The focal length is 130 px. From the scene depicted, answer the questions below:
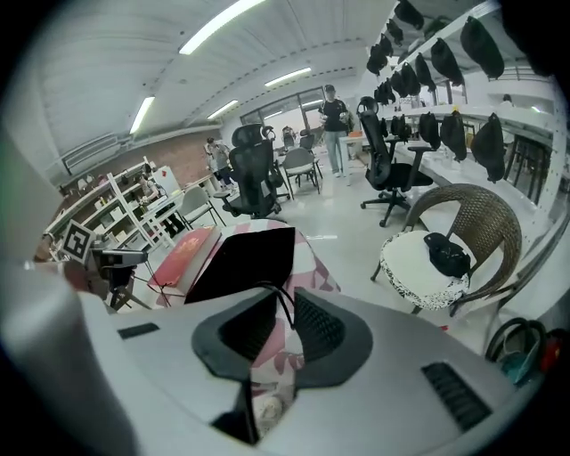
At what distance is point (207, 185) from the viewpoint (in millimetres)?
4404

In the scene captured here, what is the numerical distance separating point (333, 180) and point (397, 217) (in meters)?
1.542

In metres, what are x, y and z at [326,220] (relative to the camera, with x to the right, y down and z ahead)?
(0.491, -0.021, 1.509)

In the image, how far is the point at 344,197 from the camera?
182.3 centimetres

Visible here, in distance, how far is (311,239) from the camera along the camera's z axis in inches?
52.29

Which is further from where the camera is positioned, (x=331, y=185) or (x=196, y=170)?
(x=196, y=170)

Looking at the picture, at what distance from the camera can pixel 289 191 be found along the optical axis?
8.153 feet

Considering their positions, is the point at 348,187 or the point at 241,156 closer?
the point at 241,156

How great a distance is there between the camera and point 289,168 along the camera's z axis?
1947mm

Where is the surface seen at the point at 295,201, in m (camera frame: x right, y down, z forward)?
(0.181, -0.332, 2.137)

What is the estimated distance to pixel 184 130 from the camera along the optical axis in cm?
325.2

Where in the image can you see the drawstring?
(285, 309)

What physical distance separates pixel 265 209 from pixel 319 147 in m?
4.134

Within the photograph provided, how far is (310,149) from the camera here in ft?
9.149

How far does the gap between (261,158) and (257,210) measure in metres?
0.510

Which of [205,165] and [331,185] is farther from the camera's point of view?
[205,165]

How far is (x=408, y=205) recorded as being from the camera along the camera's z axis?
1.042m

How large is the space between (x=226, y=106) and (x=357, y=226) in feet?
14.916
